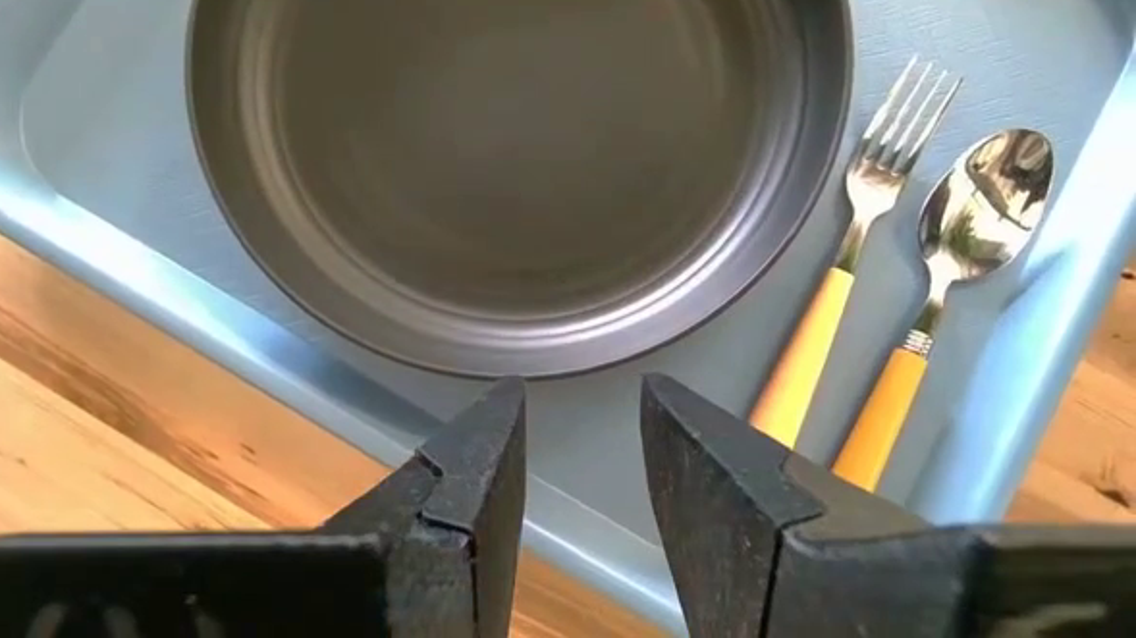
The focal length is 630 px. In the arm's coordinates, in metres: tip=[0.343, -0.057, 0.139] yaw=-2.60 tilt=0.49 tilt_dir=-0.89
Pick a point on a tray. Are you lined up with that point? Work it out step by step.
Tray: at (76, 174)
Where the gripper would land: (582, 382)
Error right in the image ≈ -0.222 m
Error up in the image ≈ 0.090 m
Image right, in the arm's axes = (cos(yaw), sin(yaw)) = (cos(-2.60), sin(-2.60)) = (-0.857, -0.516)
Image up, in the arm's axes = (-sin(yaw), cos(yaw)) = (0.516, -0.857)
Move = error right × image right + error up × image up = -0.222 × (-0.857, -0.516) + 0.090 × (0.516, -0.857) = (0.237, 0.037) m
Target = tip + move = (0.343, -0.057) + (0.237, 0.037) = (0.580, -0.020) m
Distance to move = √(0.237² + 0.037²) = 0.240 m
Lined up (within 0.02 m)? 0.240 ≥ 0.02, so no
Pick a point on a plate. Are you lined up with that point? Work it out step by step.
Plate: at (519, 137)
Where the gripper would land: (582, 382)
Error right in the image ≈ -0.026 m
Error up in the image ≈ 0.103 m
Image right, in the arm's axes = (cos(yaw), sin(yaw)) = (cos(-2.60), sin(-2.60)) = (-0.857, -0.516)
Image up, in the arm's axes = (-sin(yaw), cos(yaw)) = (0.516, -0.857)
Move = error right × image right + error up × image up = -0.026 × (-0.857, -0.516) + 0.103 × (0.516, -0.857) = (0.075, -0.075) m
Target = tip + move = (0.343, -0.057) + (0.075, -0.075) = (0.418, -0.132) m
Distance to move = √(0.075² + (-0.075)²) = 0.106 m
Lined up (within 0.02 m)? 0.106 ≥ 0.02, so no
